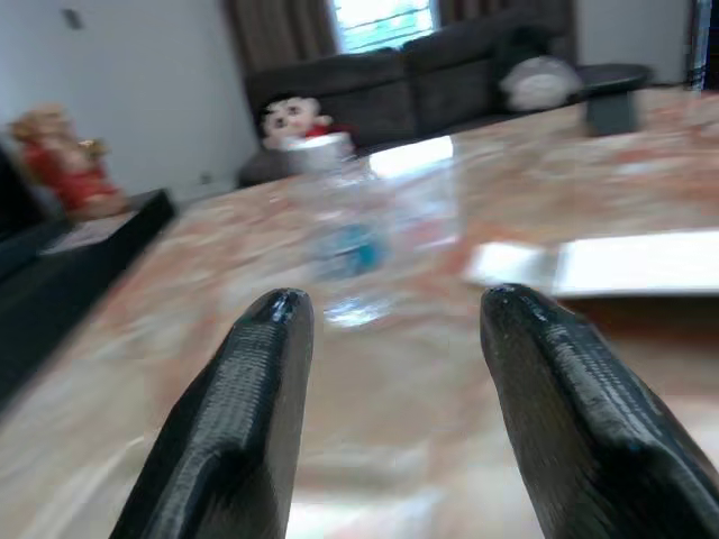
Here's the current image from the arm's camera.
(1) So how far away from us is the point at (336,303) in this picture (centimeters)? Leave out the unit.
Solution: 34.7
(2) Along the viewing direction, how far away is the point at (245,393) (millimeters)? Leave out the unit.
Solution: 61
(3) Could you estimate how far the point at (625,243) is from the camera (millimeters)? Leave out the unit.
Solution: 300
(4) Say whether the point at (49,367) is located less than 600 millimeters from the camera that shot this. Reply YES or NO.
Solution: YES
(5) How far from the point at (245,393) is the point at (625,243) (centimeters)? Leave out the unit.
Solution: 30.6
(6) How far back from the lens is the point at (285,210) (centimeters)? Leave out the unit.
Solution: 67.9
